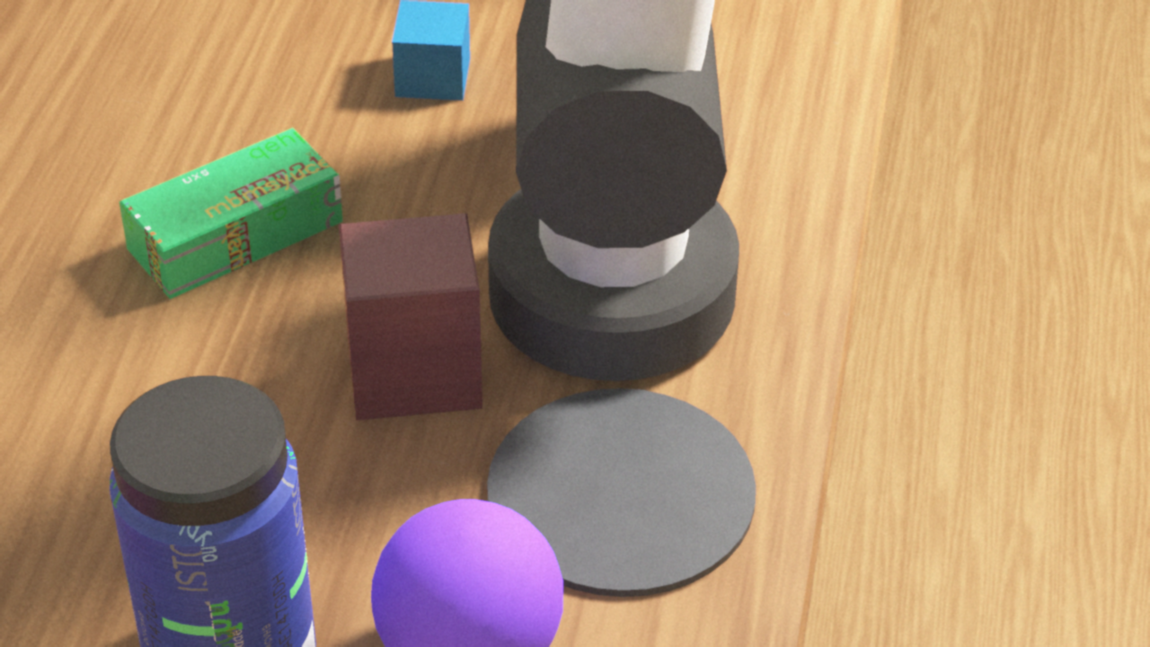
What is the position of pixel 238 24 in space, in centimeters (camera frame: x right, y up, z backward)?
(-15.9, 14.1, -108.0)

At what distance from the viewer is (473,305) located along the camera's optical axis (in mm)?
861

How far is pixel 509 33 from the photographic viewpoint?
3.533 ft

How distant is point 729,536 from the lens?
85.1 cm

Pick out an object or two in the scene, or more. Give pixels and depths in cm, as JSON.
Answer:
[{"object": "ball", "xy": [467, 580], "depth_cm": 76.0}, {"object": "jar", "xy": [210, 518], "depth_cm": 71.8}]

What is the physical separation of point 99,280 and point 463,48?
0.644ft

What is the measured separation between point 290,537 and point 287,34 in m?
0.388

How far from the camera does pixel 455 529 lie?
77.0 centimetres

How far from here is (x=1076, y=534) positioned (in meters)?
1.742

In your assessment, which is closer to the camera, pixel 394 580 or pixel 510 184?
pixel 394 580

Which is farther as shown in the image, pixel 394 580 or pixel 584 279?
pixel 584 279

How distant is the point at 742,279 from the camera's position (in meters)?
0.958

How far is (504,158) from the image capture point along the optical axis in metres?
1.012

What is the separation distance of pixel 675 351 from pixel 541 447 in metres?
0.068

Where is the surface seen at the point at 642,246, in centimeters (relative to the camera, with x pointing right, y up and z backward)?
(2.6, 2.9, -87.0)

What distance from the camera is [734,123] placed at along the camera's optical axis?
1.031 metres

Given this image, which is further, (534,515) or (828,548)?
(828,548)

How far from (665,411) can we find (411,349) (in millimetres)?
104
